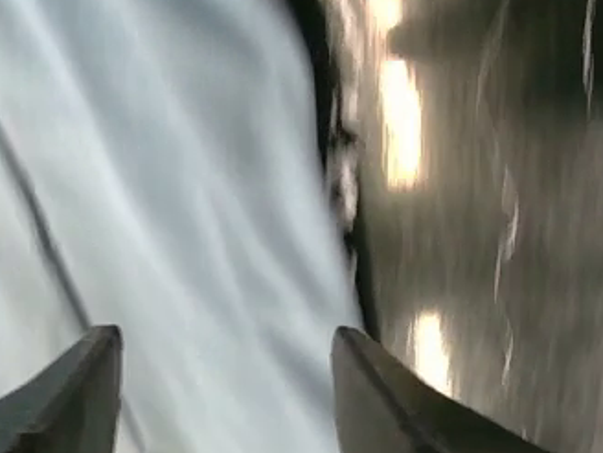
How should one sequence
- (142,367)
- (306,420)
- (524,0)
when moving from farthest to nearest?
(142,367) > (306,420) > (524,0)

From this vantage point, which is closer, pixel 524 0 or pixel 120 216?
pixel 524 0

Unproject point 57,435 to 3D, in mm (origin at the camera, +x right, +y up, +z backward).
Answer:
(-32, -28, -92)

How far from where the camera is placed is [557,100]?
163 mm

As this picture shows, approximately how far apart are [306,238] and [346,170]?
0.03 meters

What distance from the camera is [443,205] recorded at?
19.1 cm

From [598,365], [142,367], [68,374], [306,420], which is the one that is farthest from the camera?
[142,367]

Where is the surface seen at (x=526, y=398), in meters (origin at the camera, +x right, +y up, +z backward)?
(0.065, -0.050, -0.215)

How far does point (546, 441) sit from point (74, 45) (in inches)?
7.17

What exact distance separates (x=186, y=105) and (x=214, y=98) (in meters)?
0.01

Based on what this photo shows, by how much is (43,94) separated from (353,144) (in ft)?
0.33

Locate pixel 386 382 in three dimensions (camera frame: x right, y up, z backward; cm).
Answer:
(1.3, -2.4, -11.0)

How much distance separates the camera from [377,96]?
0.18 m

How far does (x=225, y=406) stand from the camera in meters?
0.29

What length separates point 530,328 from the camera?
0.20m

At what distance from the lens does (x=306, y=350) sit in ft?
0.79

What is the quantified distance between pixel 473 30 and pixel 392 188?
48mm

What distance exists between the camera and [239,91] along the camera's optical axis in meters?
0.19

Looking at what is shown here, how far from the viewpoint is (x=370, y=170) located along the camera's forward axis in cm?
19.5

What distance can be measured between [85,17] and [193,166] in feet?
0.17

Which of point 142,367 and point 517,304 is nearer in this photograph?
point 517,304

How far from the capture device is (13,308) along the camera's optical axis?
1.058 ft

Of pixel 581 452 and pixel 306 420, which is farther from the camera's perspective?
pixel 306 420
